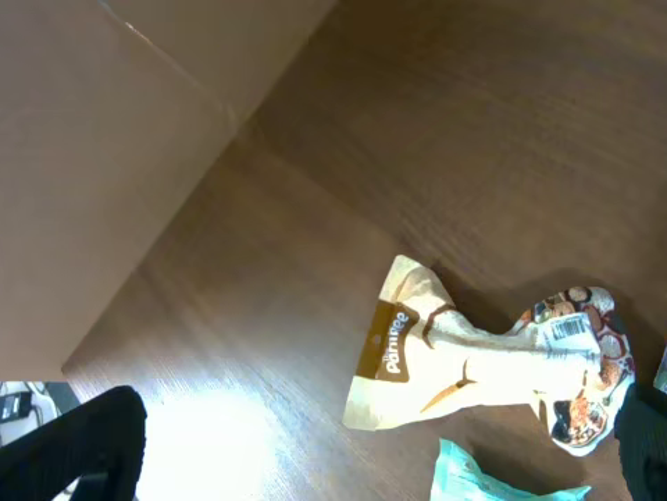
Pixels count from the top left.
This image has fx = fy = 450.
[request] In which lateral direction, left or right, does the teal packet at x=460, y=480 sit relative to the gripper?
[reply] It's right for the teal packet at x=460, y=480.
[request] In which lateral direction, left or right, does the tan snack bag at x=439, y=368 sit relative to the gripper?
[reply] It's right for the tan snack bag at x=439, y=368.
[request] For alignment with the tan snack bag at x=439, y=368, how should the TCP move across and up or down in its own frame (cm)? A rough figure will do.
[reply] Go 3 cm right and 17 cm down.
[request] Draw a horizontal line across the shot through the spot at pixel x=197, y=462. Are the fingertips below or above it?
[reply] In the shot, the fingertips are above the spot at pixel x=197, y=462.
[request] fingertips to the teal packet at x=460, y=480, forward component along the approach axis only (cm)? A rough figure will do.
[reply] Approx. 16 cm.
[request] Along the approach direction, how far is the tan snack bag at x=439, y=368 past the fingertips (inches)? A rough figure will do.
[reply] 8 in.
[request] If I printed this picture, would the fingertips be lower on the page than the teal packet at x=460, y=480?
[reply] No.
